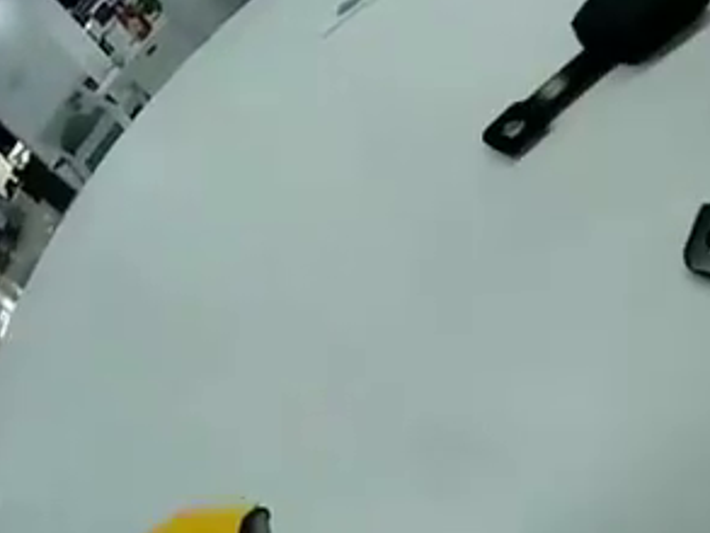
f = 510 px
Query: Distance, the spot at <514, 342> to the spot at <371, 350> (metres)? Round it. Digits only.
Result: 0.08
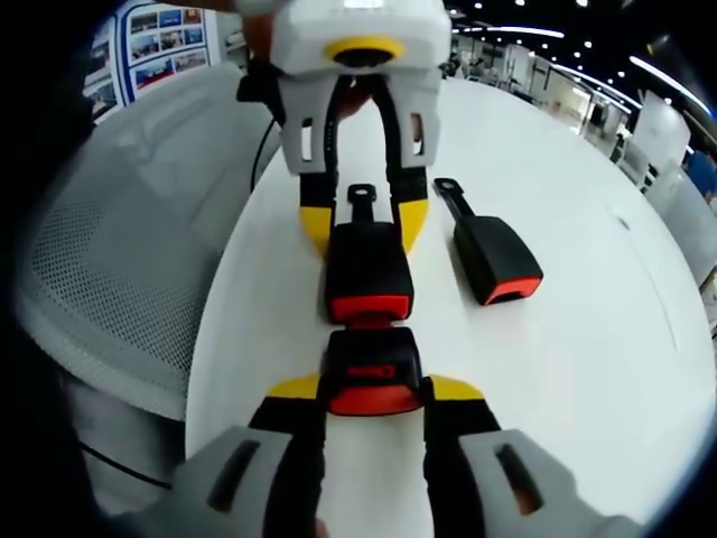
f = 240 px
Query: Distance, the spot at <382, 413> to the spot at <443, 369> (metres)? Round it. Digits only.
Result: 0.05
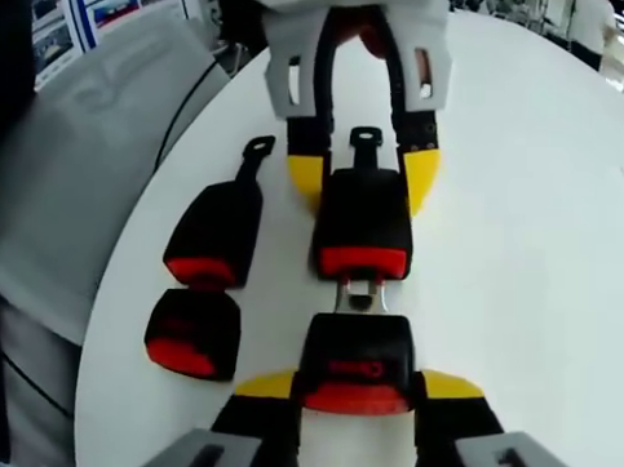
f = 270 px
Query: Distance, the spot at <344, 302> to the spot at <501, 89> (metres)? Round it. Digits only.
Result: 0.39
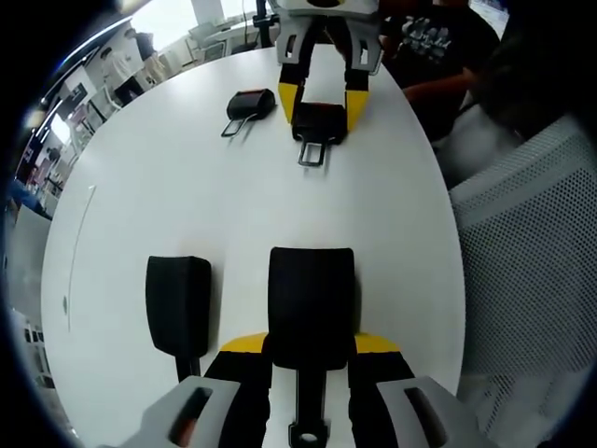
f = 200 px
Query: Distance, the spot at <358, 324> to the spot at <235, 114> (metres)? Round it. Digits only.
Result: 0.24
